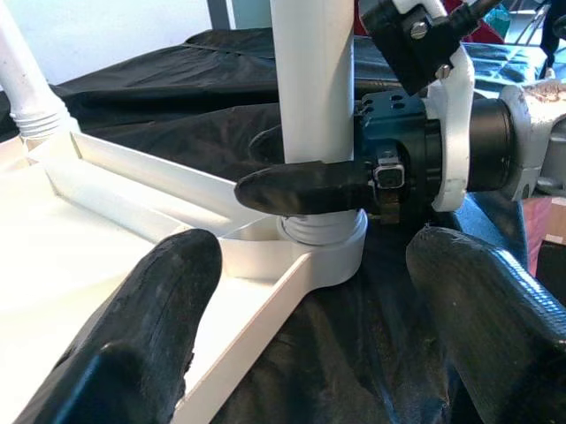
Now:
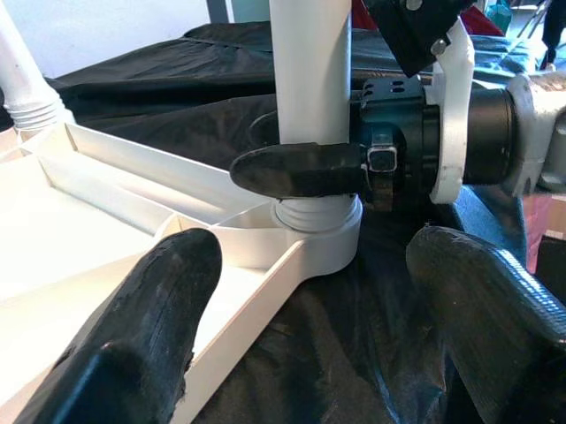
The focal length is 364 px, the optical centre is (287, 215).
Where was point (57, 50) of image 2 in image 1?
[61, 56]
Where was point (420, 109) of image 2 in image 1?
[422, 125]
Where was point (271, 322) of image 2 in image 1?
[277, 334]
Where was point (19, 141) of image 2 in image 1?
[25, 150]
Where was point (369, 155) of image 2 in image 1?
[376, 173]
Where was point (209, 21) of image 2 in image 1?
[210, 27]
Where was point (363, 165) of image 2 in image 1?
[370, 182]
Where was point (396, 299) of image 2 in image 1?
[399, 310]
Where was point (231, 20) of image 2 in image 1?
[232, 27]
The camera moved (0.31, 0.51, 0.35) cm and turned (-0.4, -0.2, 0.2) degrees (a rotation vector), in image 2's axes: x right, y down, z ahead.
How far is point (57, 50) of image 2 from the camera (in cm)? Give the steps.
Match in image 1: (61, 56)
Lens distortion: small
Without the rotation = (61, 56) rotated by (0.4, 0.2, -0.2) degrees = (62, 54)
Disparity in x = 62 - 57 = 5 px, too small to triangulate
Depth ≈ 54.8 cm
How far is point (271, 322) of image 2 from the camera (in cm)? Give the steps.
Match in image 1: (277, 334)
Lens distortion: small
Without the rotation = (277, 334) rotated by (0.4, 0.2, -0.2) degrees = (279, 331)
Disparity in y = 331 - 322 = 9 px, too small to triangulate
Depth ≈ 17.5 cm
